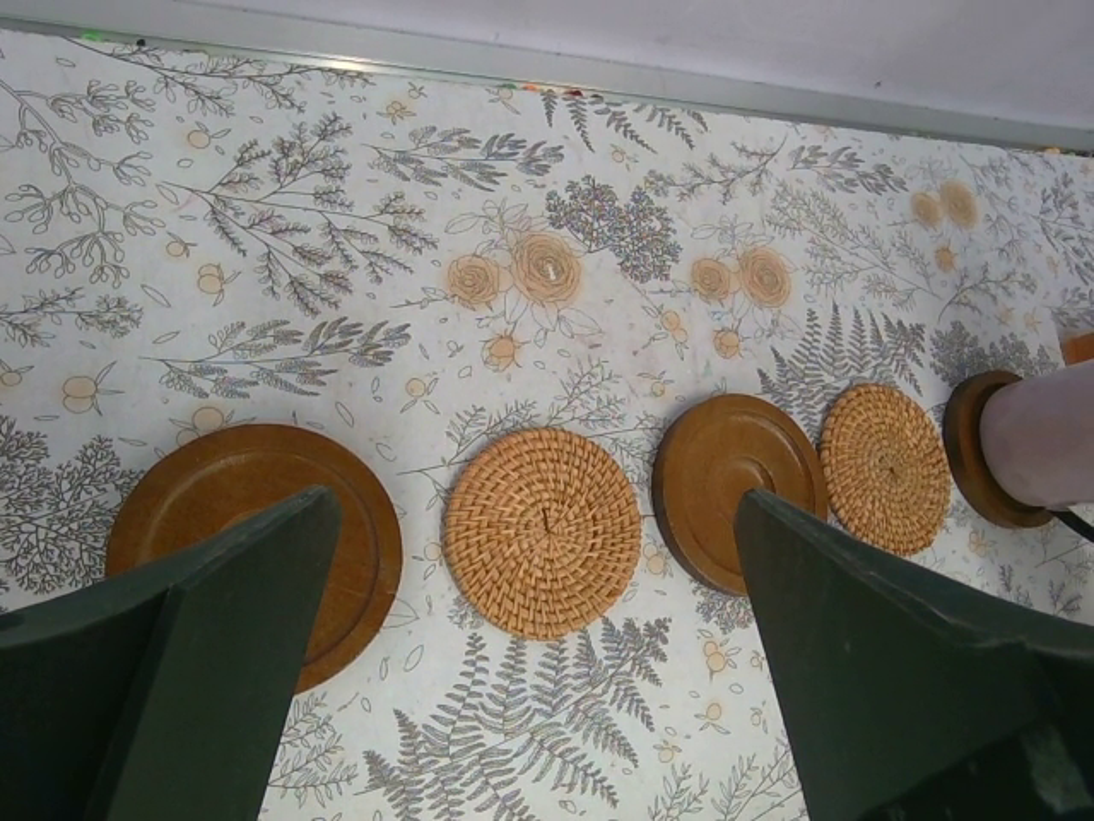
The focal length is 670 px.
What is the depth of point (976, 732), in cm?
6.8
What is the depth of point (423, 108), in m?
0.344
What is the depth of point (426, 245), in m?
0.328
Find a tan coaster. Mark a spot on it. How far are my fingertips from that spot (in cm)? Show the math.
Where the fingertips would meet: pixel (534, 503), depth ~ 14.9 cm
Tan coaster: pixel (541, 517), depth ~ 31.5 cm
Forward = object depth - fingertip depth = 31.5 - 14.9 = 16.6 cm
Right of the fingertips ~ -0.1 cm
Down from the fingertips ~ 2.7 cm
Distance = sqrt(forward**2 + right**2 + down**2) = sqrt(16.6**2 + (-0.1)**2 + 2.7**2) = 16.8 cm
